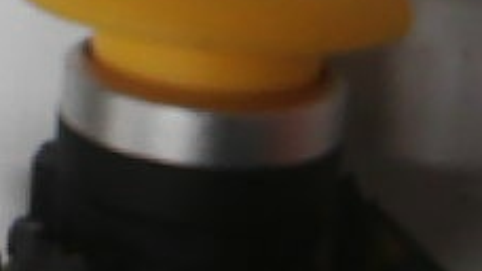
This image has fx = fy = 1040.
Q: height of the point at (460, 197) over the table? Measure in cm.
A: Its height is 0.0 centimeters.
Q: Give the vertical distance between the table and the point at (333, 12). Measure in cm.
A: Its height is 3.0 centimeters.
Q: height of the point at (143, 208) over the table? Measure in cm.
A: It's 3.7 centimeters up.
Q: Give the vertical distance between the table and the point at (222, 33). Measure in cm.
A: It's 3.7 centimeters up.
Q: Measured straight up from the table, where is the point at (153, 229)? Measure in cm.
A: Its height is 3.7 centimeters.
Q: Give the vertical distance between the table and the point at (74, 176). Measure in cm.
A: Its height is 3.3 centimeters.
